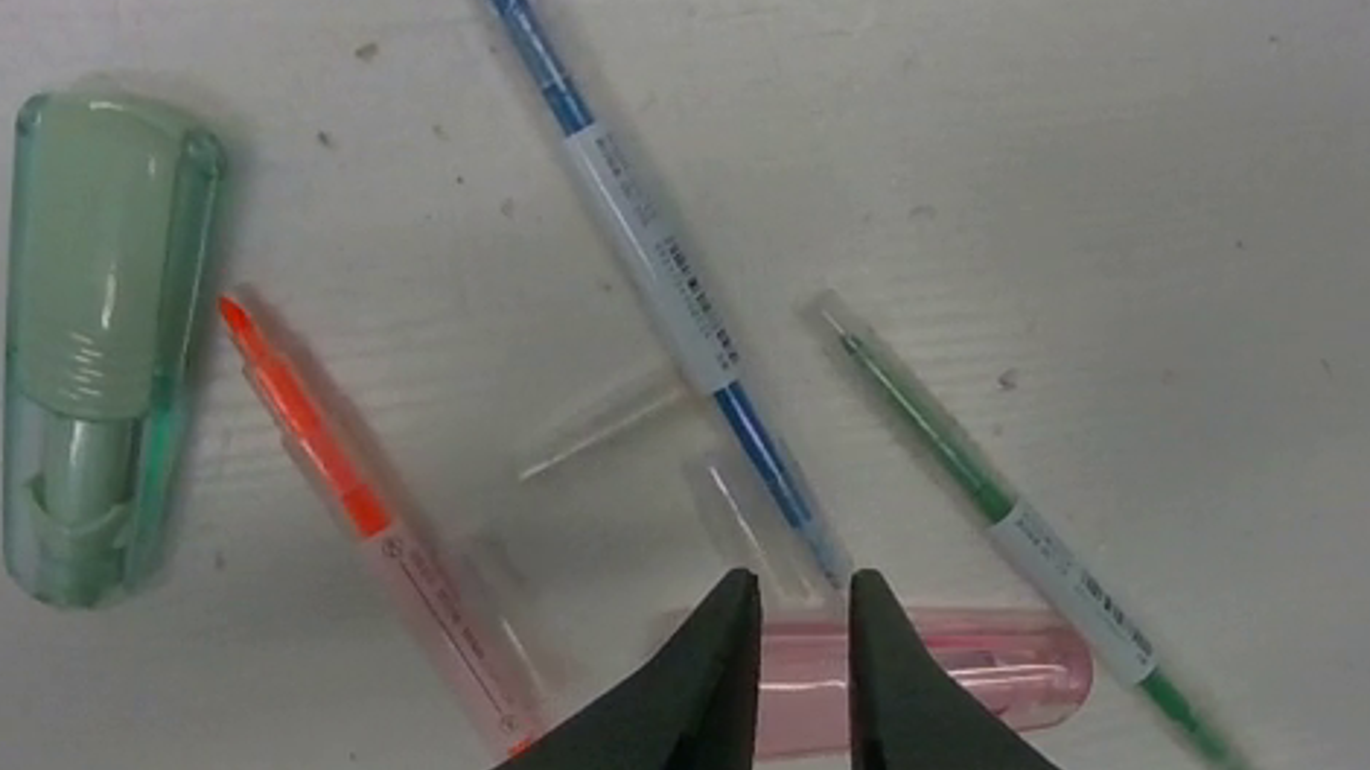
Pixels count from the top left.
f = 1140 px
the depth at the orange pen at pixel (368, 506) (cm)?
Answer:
19.7 centimeters
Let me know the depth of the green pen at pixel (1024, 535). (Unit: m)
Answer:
0.217 meters
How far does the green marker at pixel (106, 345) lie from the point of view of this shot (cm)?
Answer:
17.6 centimeters
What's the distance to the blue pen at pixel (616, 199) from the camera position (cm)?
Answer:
18.9 centimeters
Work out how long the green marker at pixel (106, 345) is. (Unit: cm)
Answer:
8.5 centimeters
